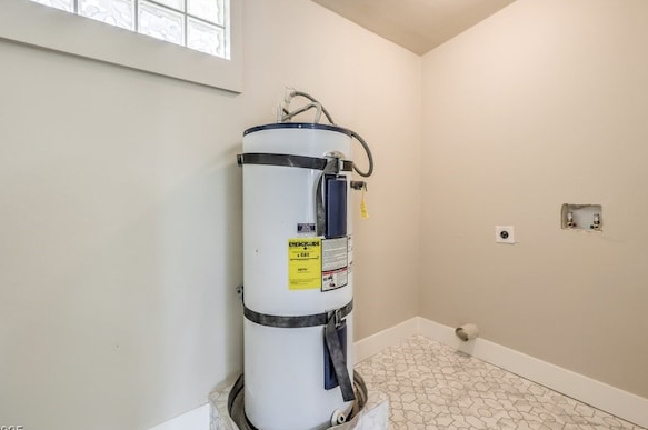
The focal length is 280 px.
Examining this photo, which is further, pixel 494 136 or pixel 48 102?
pixel 494 136

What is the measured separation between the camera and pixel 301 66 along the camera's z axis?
143cm

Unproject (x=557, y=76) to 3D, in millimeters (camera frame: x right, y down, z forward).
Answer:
(1170, -701, 1435)

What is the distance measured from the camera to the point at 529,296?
62.2 inches

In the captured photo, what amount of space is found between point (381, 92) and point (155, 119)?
1350mm

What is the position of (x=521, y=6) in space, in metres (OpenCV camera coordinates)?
(1.07, -1.14, 1.54)

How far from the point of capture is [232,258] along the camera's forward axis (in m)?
1.23

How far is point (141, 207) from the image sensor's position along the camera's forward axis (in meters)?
1.02

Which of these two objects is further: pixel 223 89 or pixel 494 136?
pixel 494 136

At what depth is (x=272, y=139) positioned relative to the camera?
0.91 m

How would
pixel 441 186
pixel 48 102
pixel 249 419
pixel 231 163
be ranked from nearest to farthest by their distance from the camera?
pixel 48 102 < pixel 249 419 < pixel 231 163 < pixel 441 186

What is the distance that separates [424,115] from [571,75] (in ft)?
2.67

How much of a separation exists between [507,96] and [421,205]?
0.83m

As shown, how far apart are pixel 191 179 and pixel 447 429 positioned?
4.88 feet

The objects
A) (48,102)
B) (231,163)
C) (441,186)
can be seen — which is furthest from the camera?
(441,186)

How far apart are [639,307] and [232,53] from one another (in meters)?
2.07

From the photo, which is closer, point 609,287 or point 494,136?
point 609,287

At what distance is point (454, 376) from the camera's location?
5.20ft

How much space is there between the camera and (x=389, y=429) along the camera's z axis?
122 cm

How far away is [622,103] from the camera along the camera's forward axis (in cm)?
127

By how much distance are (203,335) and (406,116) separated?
1802 mm

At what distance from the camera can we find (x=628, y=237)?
1277mm

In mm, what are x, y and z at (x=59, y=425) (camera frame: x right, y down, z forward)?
(-858, 678, 896)
